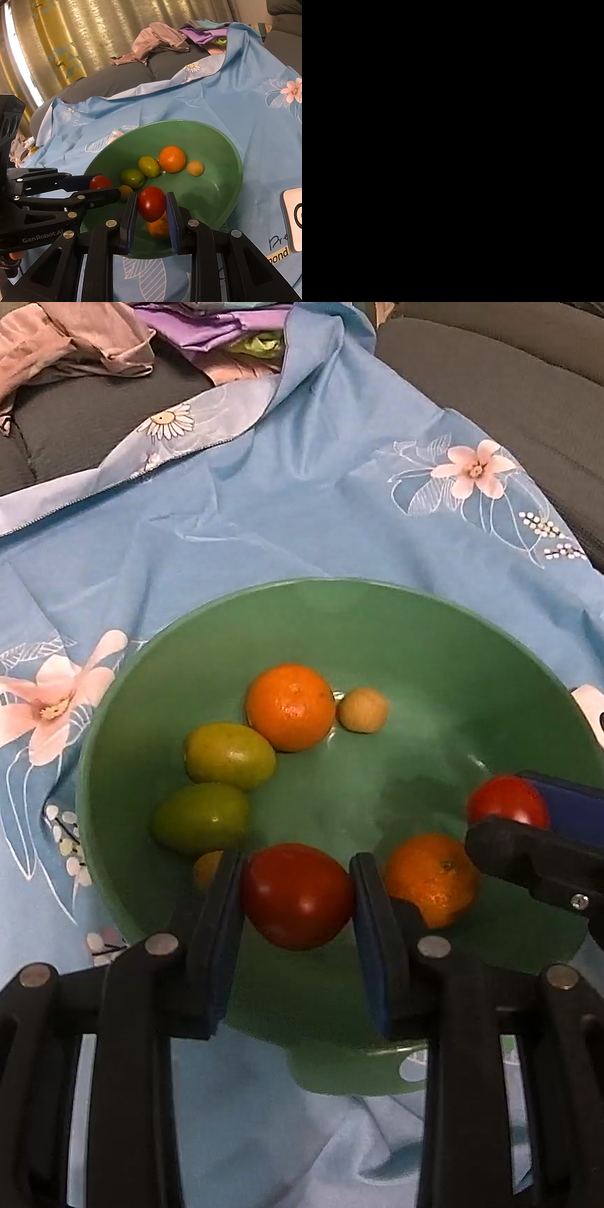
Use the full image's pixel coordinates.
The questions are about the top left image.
Question: What's the depth of the point at <106, 195> in this frame (cm)? Use a full sentence.
Answer: From the lens, the point at <106, 195> is about 13.2 cm away.

Question: Give the depth of the green bowl located at <226, 144> relative to the camera. (Unit: cm) Use a full sentence.
Answer: The green bowl located at <226, 144> appears at a camera distance of 15.6 cm.

Question: Check which of the point at <239, 144> and the point at <199, 66> is farther from the camera. Use a full sentence.
Answer: Checking the point at <239, 144> against the point at <199, 66>, the farther from the camera turns out to be the point at <199, 66>.

Question: how far away is the point at <102, 110> from the camera in this shot
(Unit: cm) Use a full sentence.
Answer: From the lens, the point at <102, 110> is about 57.6 cm away.

Question: does the camera sit more than 60 cm from the point at <151, 180>
Answer: No

